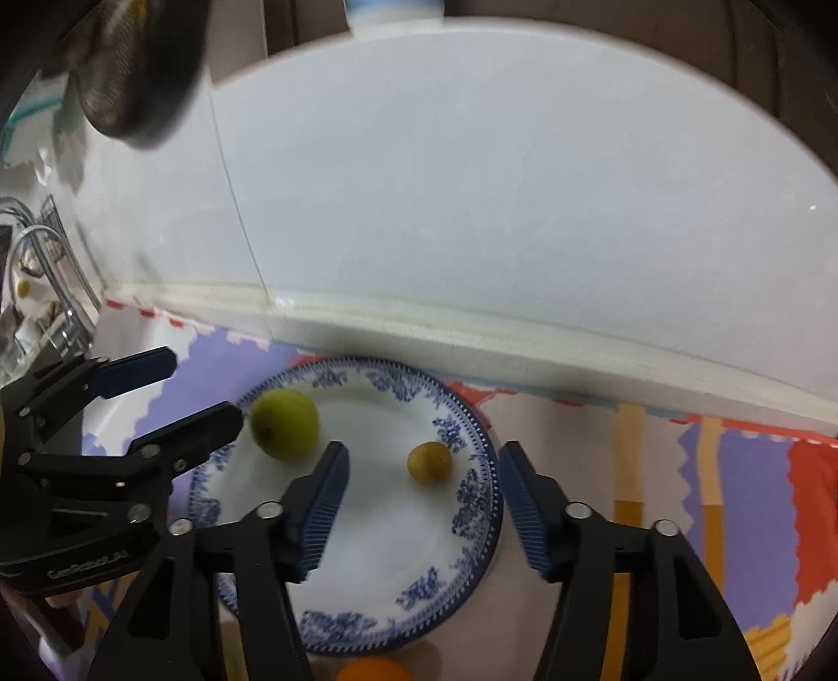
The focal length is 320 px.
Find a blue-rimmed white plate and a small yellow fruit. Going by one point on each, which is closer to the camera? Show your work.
Blue-rimmed white plate: at (408, 549), depth ≈ 16.7 cm
Small yellow fruit: at (429, 462), depth ≈ 18.7 cm
Comparison: 16.7 < 18.7
Closer: blue-rimmed white plate
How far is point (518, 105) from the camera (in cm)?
11.6
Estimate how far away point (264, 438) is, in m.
0.188
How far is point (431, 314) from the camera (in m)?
0.234
